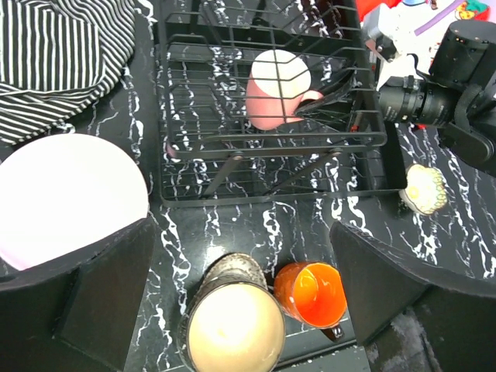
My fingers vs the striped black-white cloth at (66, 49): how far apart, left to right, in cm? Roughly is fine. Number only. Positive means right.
-26
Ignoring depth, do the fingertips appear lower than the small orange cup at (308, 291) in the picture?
No
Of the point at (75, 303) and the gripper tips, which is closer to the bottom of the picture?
The point at (75, 303)
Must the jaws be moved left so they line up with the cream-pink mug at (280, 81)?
No
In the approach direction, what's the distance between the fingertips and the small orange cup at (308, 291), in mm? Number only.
106
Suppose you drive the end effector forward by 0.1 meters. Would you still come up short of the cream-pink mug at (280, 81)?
Yes
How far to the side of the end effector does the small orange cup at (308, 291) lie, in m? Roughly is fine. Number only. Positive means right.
0.10
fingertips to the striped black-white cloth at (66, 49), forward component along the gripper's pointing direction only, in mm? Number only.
344
